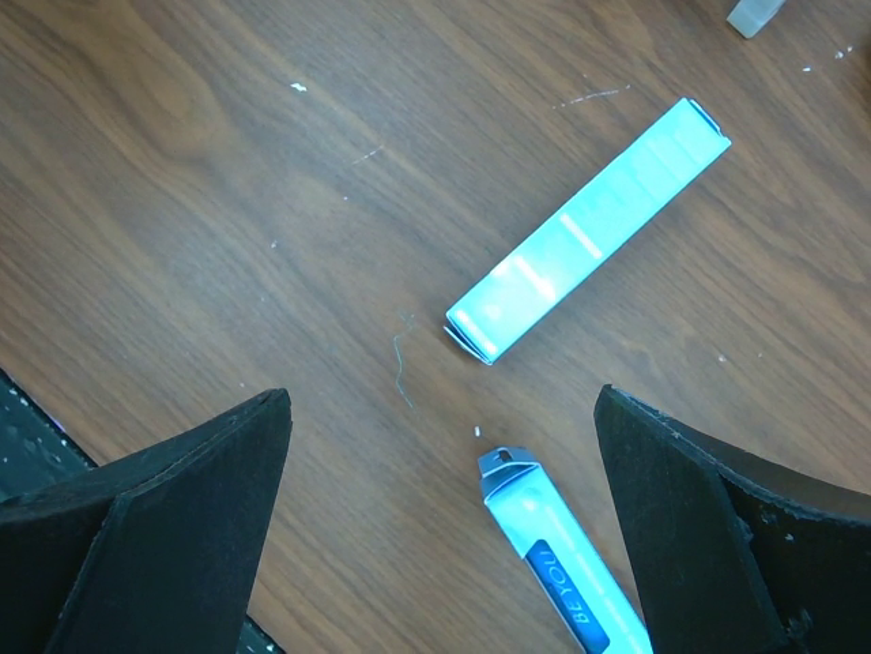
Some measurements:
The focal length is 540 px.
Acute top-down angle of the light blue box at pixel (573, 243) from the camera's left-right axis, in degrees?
~42 deg.
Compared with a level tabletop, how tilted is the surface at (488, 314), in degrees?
~1 deg.
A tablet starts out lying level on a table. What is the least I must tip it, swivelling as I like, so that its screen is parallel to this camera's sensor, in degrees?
~2 deg.
